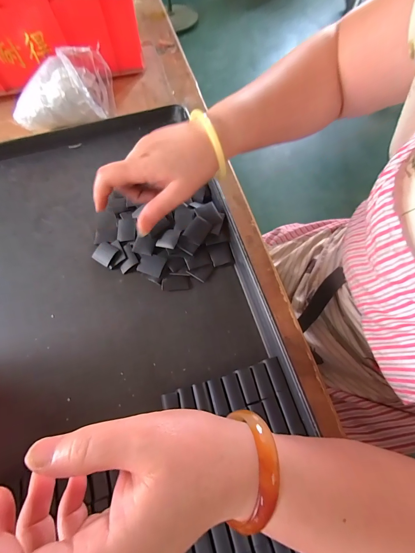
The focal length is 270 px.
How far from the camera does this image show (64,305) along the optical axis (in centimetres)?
31.8

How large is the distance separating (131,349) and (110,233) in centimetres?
15.6

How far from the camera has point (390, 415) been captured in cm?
32.3

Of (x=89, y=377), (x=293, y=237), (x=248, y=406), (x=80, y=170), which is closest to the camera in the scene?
(x=248, y=406)

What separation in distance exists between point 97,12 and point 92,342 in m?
0.513

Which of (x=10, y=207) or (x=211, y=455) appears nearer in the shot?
(x=211, y=455)

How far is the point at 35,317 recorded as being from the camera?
0.313 m

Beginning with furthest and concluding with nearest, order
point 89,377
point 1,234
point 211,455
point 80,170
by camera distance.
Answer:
1. point 80,170
2. point 1,234
3. point 89,377
4. point 211,455

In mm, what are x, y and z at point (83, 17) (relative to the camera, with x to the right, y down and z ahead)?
(-198, -413, 428)

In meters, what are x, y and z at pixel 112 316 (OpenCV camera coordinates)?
(-0.109, 0.046, 0.309)

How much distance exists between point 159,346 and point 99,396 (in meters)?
0.076

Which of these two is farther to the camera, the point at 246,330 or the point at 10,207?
the point at 10,207

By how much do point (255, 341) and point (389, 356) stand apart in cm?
12.4

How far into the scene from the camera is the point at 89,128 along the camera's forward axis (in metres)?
0.423

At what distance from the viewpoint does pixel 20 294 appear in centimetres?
32.7

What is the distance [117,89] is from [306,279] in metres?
0.488

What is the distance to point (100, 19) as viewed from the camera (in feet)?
1.440

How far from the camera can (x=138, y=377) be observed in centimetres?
28.0

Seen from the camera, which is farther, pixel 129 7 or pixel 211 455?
pixel 129 7

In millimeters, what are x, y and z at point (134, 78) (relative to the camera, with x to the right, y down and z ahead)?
(-140, -378, 513)

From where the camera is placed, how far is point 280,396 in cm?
25.8

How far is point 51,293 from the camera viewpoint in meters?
0.325

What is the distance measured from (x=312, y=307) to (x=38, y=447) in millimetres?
330
